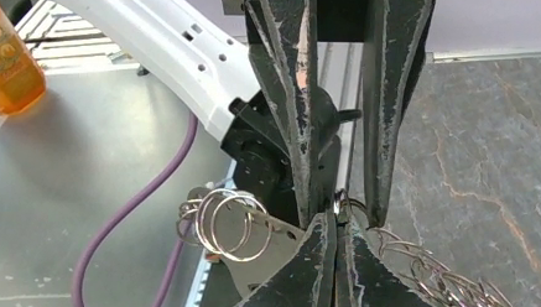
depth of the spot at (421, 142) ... 54.3 cm
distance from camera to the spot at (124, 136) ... 66.5 cm
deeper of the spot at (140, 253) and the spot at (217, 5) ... the spot at (217, 5)
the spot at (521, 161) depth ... 49.2 cm
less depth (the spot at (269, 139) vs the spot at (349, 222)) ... the spot at (349, 222)
